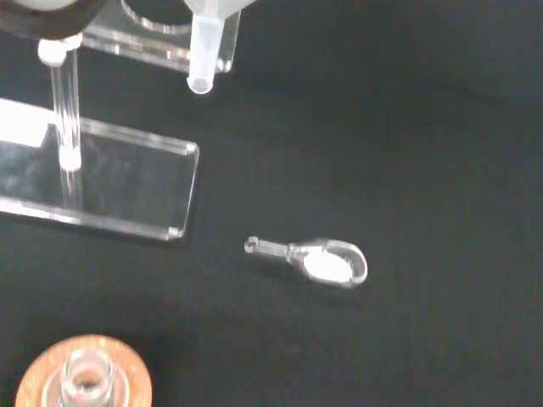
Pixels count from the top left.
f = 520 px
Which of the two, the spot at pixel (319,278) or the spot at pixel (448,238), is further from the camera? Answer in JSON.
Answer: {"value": "spot at pixel (448,238)"}
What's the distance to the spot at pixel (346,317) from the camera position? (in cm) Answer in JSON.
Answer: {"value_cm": 43.0}
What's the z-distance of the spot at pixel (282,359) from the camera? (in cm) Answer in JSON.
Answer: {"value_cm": 39.7}
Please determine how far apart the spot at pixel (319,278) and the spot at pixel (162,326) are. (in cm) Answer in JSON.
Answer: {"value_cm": 13.5}
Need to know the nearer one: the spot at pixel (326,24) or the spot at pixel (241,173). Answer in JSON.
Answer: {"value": "spot at pixel (241,173)"}
